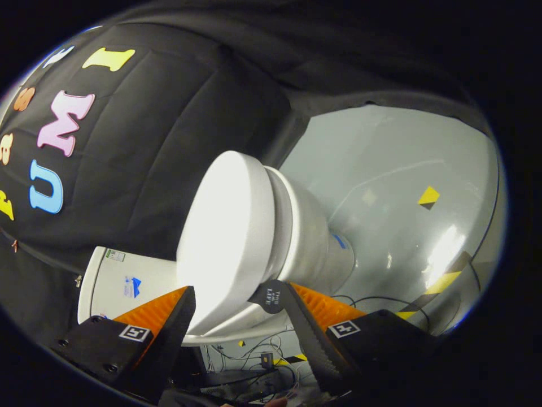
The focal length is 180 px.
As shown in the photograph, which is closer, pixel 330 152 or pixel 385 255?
pixel 385 255

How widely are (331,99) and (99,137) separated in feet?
3.747

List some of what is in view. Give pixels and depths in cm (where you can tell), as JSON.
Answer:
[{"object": "pale grey glossy floor", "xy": [398, 169]}, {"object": "seat", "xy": [283, 217]}, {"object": "tank", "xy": [122, 280], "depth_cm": 34.9}, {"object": "toilet lid", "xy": [223, 243]}]

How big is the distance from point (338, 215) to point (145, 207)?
0.872 metres

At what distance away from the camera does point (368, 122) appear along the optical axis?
0.620 metres

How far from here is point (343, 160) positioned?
2.230 ft

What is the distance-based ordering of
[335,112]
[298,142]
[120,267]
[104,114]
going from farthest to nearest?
[298,142]
[335,112]
[104,114]
[120,267]

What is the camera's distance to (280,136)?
98.0cm

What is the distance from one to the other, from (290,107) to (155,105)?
27.73 inches

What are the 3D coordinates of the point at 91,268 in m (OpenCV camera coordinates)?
(-0.500, 0.213, 0.302)

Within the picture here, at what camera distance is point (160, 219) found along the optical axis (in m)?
0.846

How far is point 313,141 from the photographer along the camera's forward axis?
0.861m

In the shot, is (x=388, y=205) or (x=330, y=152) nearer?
(x=388, y=205)

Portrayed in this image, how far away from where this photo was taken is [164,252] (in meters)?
0.955

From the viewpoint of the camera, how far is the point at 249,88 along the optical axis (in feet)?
2.458

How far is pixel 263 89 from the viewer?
2.579ft

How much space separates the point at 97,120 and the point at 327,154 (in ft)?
3.428

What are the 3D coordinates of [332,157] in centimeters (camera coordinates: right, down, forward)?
(26.3, -21.8, 73.2)
